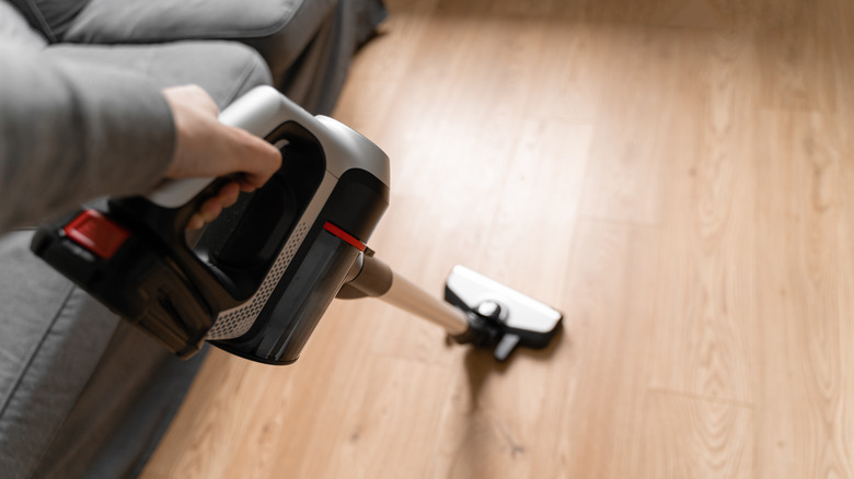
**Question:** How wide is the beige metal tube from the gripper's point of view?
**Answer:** 0.04 metres

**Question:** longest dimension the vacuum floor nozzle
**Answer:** 0.22 metres

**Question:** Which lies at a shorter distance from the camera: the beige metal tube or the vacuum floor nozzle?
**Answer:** the beige metal tube

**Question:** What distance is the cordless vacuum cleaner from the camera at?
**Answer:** 1.30 metres

